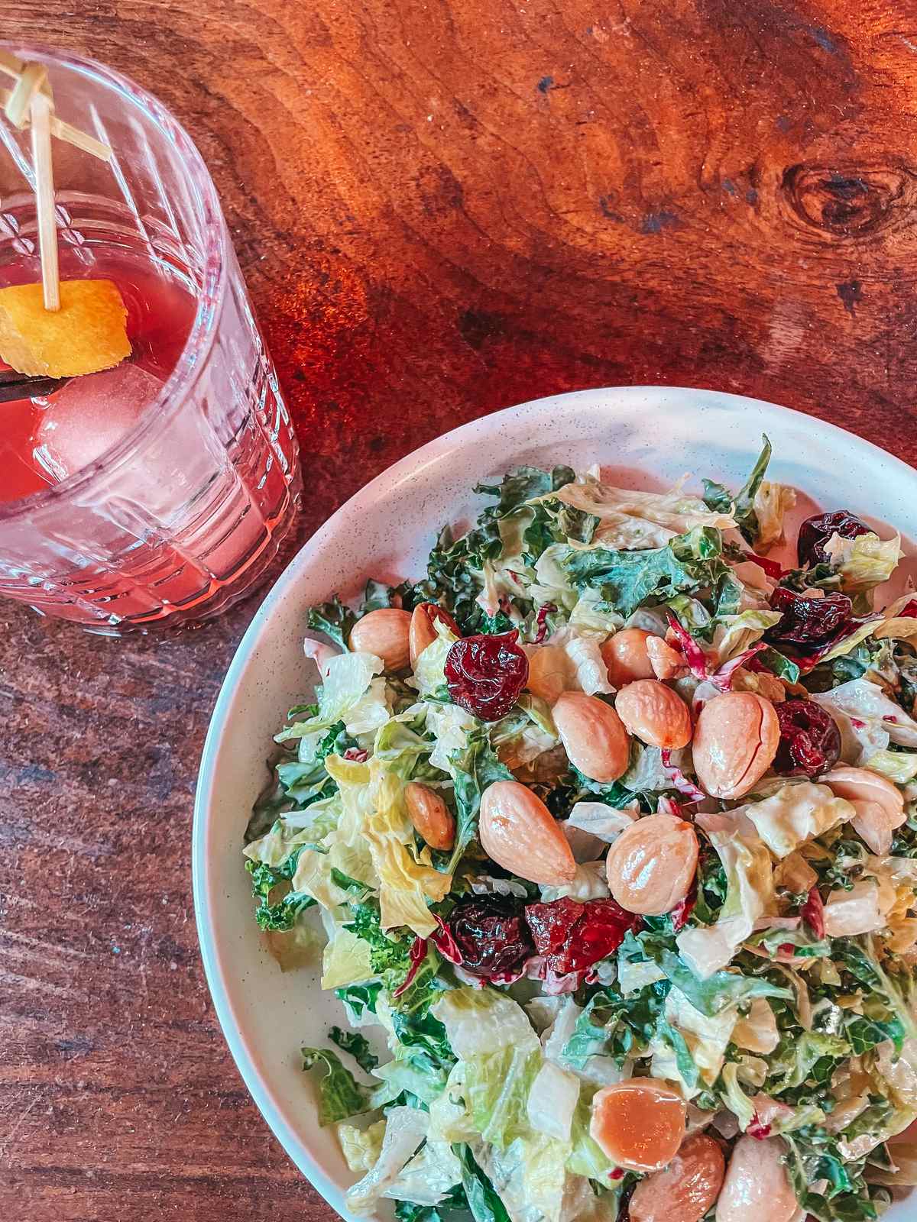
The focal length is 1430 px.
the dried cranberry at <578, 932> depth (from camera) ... 27.6 cm
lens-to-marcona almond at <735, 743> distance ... 27.8 cm
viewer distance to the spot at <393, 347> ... 35.3 cm
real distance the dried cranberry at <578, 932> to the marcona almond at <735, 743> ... 4.7 cm
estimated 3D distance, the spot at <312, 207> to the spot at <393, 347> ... 4.1 cm
